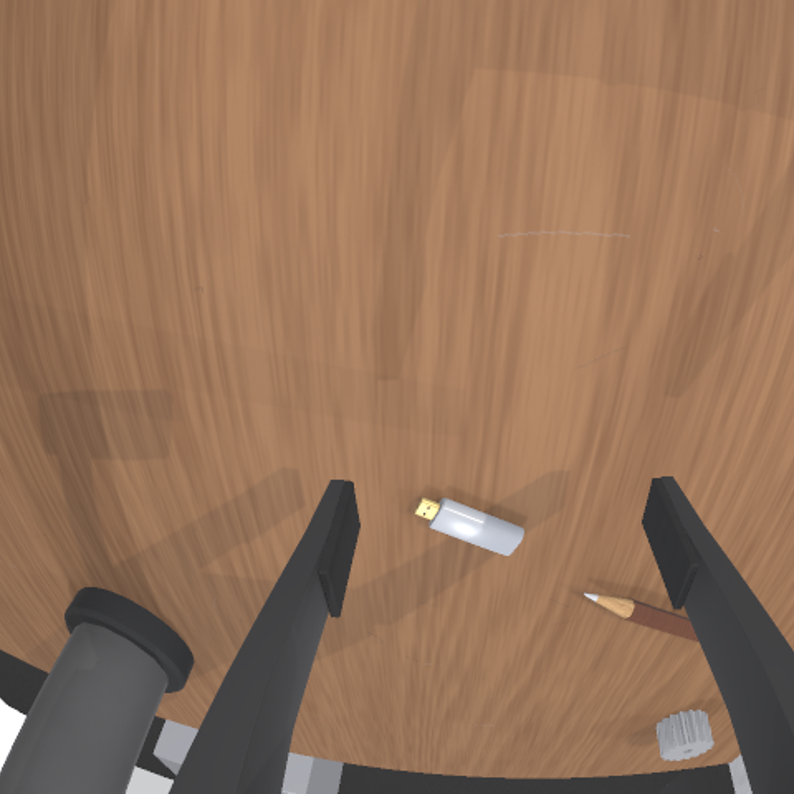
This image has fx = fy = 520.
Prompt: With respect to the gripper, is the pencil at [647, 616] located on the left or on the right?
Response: right

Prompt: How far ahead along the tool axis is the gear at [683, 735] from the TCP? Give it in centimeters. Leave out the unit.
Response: 1.7

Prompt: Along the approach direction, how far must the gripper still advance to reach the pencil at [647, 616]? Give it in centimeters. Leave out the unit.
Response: 2.4

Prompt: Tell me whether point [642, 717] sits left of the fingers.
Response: No.

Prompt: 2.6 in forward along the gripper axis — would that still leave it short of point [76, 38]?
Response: No.

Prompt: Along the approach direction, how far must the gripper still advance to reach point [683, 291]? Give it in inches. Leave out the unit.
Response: 1.1

